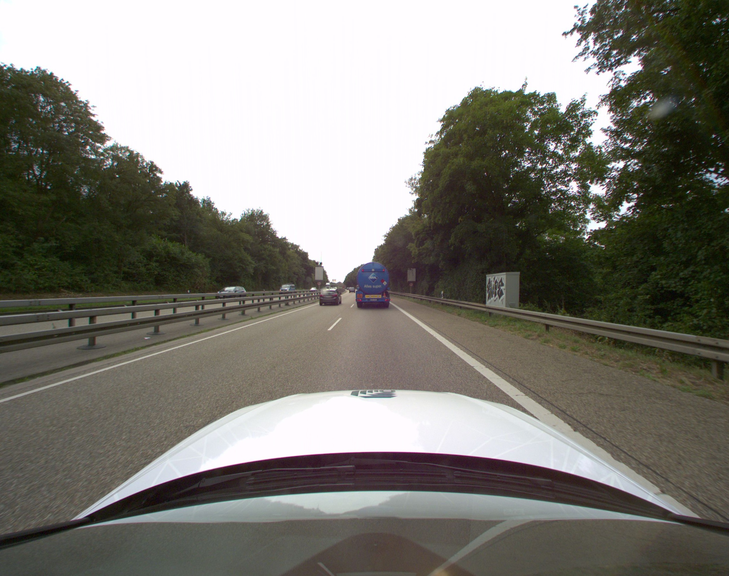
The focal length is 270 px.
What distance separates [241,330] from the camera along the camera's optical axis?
10.0 m

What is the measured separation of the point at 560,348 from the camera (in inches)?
259

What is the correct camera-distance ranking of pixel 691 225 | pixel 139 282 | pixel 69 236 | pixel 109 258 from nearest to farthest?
pixel 691 225, pixel 69 236, pixel 109 258, pixel 139 282

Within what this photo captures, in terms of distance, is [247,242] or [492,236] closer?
[492,236]

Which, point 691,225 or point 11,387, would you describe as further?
point 691,225

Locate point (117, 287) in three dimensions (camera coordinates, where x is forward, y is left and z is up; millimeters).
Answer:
(27760, 25648, -49)

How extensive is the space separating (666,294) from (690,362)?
3.92 meters

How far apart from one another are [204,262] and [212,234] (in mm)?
6140

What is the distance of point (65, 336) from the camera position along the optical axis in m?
5.93

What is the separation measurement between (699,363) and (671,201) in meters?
4.38

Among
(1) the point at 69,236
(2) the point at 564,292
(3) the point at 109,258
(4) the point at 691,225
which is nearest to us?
(4) the point at 691,225

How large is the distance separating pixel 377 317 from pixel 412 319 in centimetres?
180

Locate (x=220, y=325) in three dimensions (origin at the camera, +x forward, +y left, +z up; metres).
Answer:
(11.07, 6.03, -1.56)

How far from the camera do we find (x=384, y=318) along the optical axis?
13.5 metres

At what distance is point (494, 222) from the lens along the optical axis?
16.9 m

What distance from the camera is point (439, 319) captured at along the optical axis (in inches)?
511

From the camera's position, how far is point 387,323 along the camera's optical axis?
37.9 ft

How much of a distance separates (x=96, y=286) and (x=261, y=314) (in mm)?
22701

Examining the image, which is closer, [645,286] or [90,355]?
[90,355]

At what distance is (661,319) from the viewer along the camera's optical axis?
8447 mm

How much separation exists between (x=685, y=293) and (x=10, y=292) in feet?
114

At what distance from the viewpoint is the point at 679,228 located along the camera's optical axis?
7.21 metres

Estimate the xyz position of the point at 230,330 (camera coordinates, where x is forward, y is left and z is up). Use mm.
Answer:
(10251, 5231, -1628)
